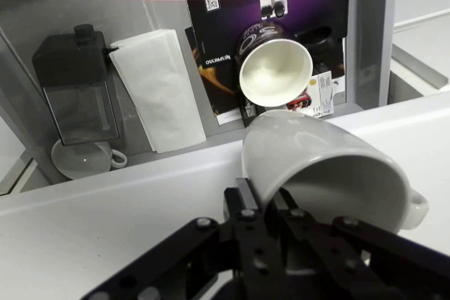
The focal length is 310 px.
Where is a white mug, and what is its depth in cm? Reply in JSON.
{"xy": [83, 161], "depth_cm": 53.8}
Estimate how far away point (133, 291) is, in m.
0.086
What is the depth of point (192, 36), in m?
0.446
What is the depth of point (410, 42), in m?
0.432
